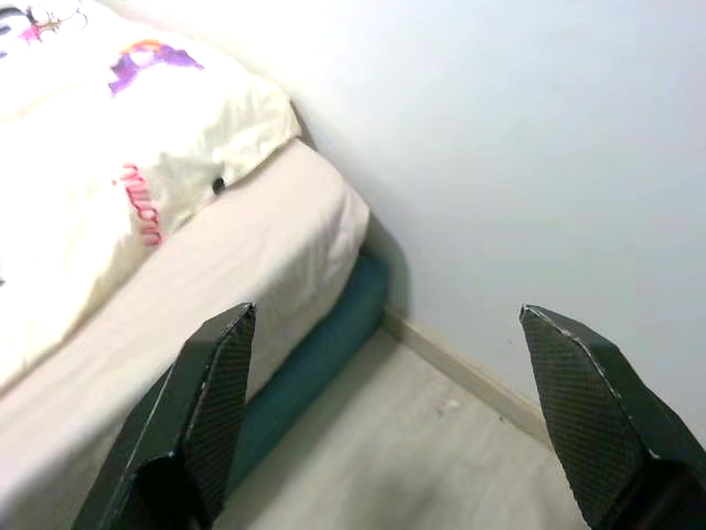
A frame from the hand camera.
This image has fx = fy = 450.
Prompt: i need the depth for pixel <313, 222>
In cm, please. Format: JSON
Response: {"estimate_cm": 54.2}

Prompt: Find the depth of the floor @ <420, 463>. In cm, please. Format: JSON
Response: {"estimate_cm": 75.7}

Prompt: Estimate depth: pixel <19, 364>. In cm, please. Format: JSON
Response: {"estimate_cm": 39.5}

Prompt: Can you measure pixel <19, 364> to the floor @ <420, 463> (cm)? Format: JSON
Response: {"estimate_cm": 59.6}

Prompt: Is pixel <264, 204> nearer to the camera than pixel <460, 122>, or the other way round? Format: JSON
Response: {"estimate": "pixel <460, 122>"}

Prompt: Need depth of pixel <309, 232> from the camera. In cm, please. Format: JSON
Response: {"estimate_cm": 53.5}

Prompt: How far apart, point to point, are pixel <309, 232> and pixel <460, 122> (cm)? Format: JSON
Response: {"estimate_cm": 20.8}

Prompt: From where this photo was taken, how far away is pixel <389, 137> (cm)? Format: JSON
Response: {"estimate_cm": 55.0}

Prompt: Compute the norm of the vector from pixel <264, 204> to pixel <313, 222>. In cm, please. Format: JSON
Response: {"estimate_cm": 6.3}

